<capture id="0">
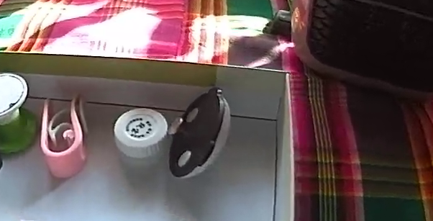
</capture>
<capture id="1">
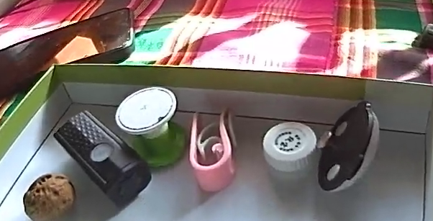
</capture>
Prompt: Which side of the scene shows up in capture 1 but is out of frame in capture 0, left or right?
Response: left

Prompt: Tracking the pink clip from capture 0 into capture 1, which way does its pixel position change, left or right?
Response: right

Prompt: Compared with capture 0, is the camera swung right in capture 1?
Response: no

